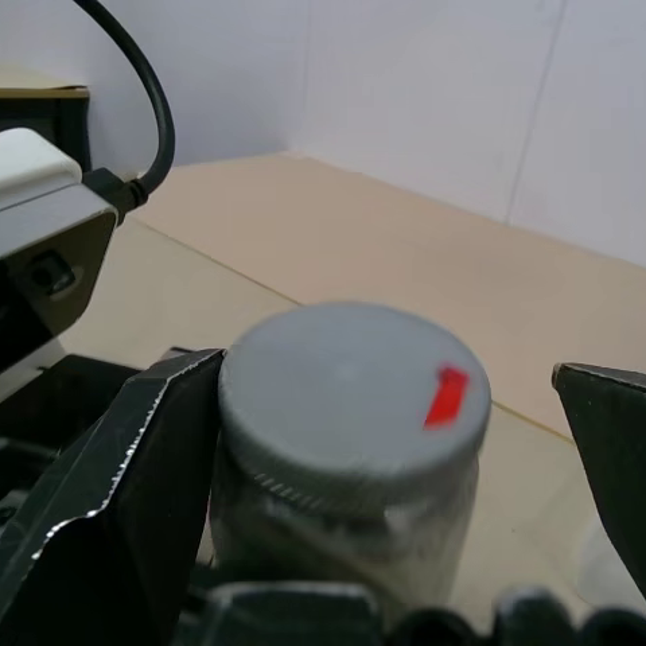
[request] For someone facing the camera, would it be right to tell them the red strip is on their right compared to the grey lid?
[a] yes [b] no
[reply] [b]
[request] If the red strip were pushed directly away from the grey lid, would it move to the right or left in the image?
[a] right [b] left
[reply] [a]
